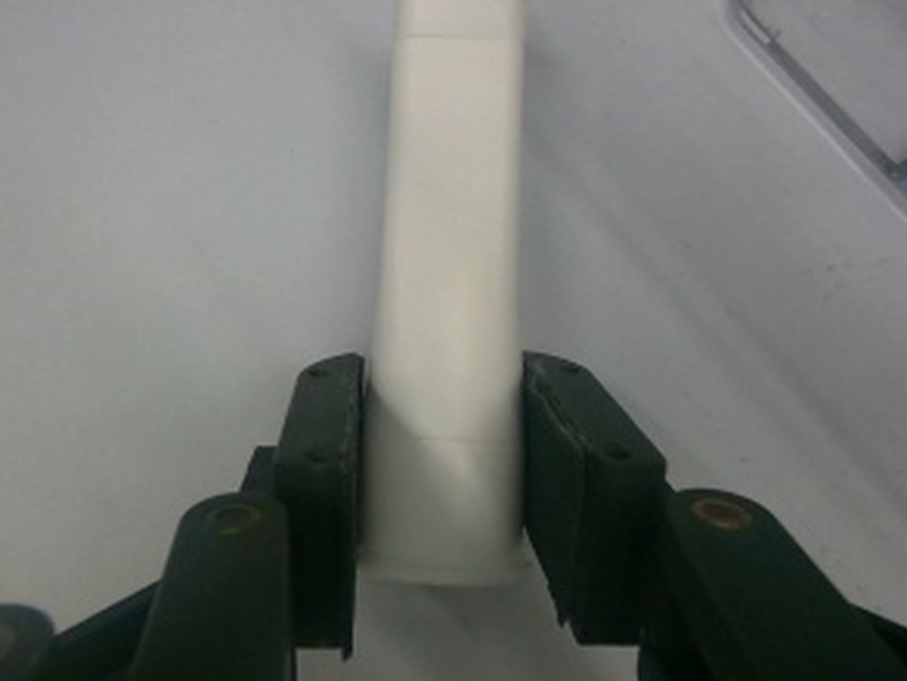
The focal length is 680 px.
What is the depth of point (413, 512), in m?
0.082
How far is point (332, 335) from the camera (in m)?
0.115
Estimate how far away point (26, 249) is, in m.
0.119
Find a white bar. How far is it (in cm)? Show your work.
Position in the image: (447, 292)
Edge pixels: (379, 292), (515, 292)
Apparent size = 515 - 379 = 136 px
True size ≈ 1.7 cm
Distance = focal length * true size / apparent size = 680 * 1.7 / 136 = 8.5 cm
